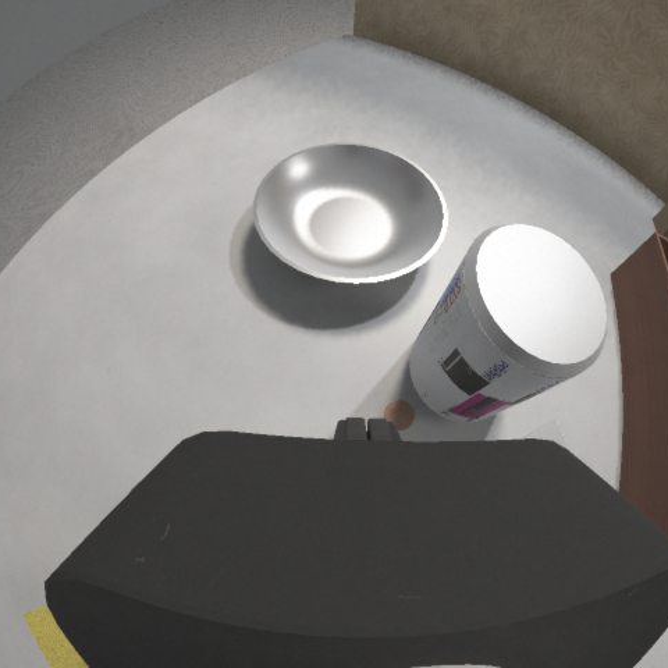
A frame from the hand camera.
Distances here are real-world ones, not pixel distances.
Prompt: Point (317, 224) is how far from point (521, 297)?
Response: 18 centimetres

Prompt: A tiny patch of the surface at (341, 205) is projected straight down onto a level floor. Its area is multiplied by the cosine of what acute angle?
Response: 0°

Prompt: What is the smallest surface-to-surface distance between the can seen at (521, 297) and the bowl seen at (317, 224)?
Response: 3 centimetres

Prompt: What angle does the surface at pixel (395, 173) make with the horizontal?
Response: 50°

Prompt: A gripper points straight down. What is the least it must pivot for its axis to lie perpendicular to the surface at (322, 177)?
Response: 39°

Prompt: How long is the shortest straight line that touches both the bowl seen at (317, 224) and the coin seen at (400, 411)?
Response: 7 centimetres

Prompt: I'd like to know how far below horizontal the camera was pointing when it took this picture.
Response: 67°

